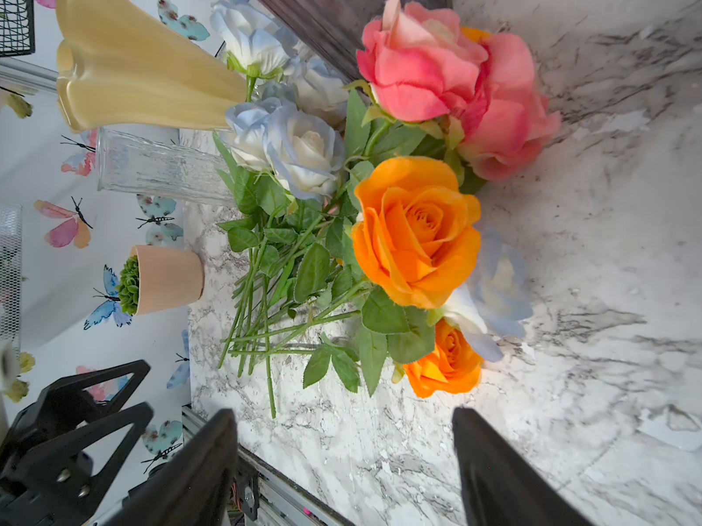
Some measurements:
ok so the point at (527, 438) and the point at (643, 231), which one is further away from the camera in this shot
The point at (527, 438).
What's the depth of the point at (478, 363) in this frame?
~0.187 metres.
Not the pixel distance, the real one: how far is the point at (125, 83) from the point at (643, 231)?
~0.404 metres.
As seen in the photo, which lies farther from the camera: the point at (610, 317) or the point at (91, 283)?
The point at (91, 283).
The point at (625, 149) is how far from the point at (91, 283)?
~0.906 metres.
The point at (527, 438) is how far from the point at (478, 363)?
~0.069 metres.
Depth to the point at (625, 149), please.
~0.172 metres.
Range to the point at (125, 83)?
~0.261 metres.
